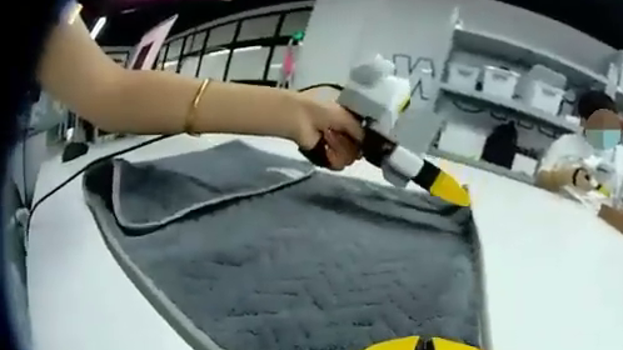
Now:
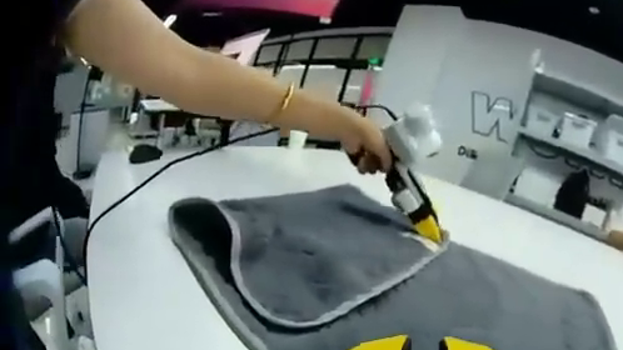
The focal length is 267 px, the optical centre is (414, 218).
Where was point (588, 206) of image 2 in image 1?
[518, 157]
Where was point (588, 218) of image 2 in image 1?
[519, 167]
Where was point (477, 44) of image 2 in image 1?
[397, 8]
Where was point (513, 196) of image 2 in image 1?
[437, 151]
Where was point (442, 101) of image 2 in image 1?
hidden
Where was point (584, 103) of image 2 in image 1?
[506, 55]
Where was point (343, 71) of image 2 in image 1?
[267, 50]
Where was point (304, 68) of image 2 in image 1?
[229, 52]
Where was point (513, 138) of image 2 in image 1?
[435, 95]
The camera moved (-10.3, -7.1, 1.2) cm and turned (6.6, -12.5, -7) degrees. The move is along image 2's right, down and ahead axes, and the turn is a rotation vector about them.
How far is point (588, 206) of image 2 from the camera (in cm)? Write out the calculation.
Same point in image 1: (518, 157)
Lens distortion: too large to triangulate
Depth by eye ≈ 207.6 cm
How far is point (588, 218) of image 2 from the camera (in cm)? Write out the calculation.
Same point in image 1: (519, 167)
Lens distortion: too large to triangulate
Depth by eye ≈ 208.4 cm
